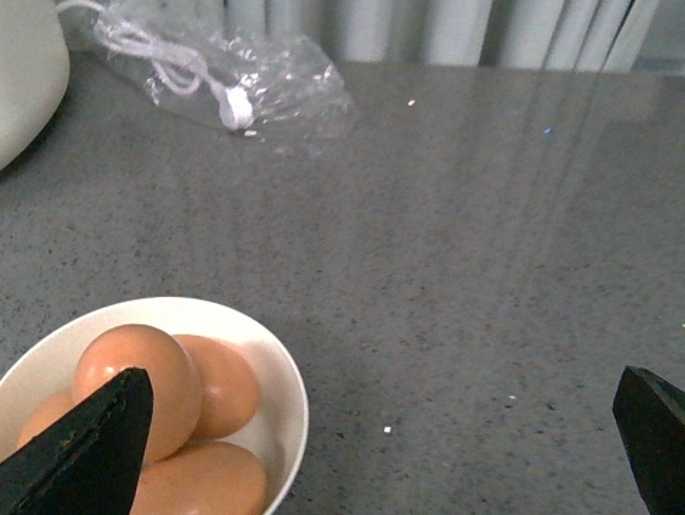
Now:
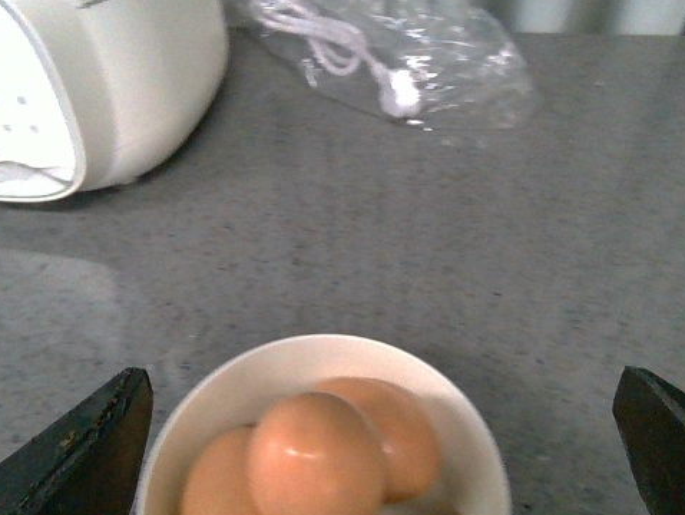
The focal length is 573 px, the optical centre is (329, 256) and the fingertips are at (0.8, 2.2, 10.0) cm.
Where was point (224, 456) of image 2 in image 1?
[54, 407]
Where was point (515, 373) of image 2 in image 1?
[333, 332]
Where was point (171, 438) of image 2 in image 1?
[1, 396]
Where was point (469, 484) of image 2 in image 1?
[283, 415]
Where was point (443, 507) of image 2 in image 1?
[263, 435]
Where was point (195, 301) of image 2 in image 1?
[36, 293]
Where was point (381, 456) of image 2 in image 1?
[204, 391]
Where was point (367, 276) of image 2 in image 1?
[204, 262]
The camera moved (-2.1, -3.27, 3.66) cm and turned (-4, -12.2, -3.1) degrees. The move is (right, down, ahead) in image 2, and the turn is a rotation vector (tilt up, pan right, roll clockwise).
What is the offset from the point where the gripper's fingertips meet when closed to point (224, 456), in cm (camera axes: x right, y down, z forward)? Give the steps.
In image 1: (54, 407)
Lens distortion: small
Corrected for the turn = (54, 407) rotated by (4, 12.2, 3.1) degrees = (189, 345)
Disparity in y = 345 - 456 = -111 px
Pixels from centre = 345 - 256 = 89 px
Depth = (focal length × move down - pixels from centre × move ahead) / disparity = (573 × (-3.27) - 89 × 3.66) / (-111) = (-1873.71 - 325.74) / (-111) = -2199.45 / (-111) = 19.8 cm
Right of the camera = (x - centre x) × depth / focal length = (224 - 329) × 19.8 / 573 = -3.6 cm
Down from the camera = (y - centre y) × depth / focal length = (456 - 256) × 19.8 / 573 = 6.9 cm
Offset = (right, down, depth) - fingertips = (-3.6, 6.9, 19.8) - (0.8, 2.2, 10.0) = (-4.4, 4.7, 9.8) cm
Would the fingertips close on that exact spot? no
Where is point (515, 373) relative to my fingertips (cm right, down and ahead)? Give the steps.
In image 1: (333, 332)
Lens distortion: small
Corrected for the turn = (333, 332) rotated by (4, 12.2, 3.1) degrees = (453, 296)
Disparity in y = 296 - 373 = -77 px
Pixels from centre = 296 - 256 = 40 px
Depth = (focal length × move down - pixels from centre × move ahead) / disparity = (573 × (-3.27) - 40 × 3.66) / (-77) = (-1873.71 - 146.4) / (-77) = -2020.11 / (-77) = 26.2 cm
Right of the camera = (x - centre x) × depth / focal length = (515 - 329) × 26.2 / 573 = 8.5 cm
Down from the camera = (y - centre y) × depth / focal length = (373 - 256) × 26.2 / 573 = 5.3 cm
Offset = (right, down, depth) - fingertips = (8.5, 5.3, 26.2) - (0.8, 2.2, 10.0) = (7.7, 3.1, 16.2) cm
Would the fingertips close on that exact spot? no
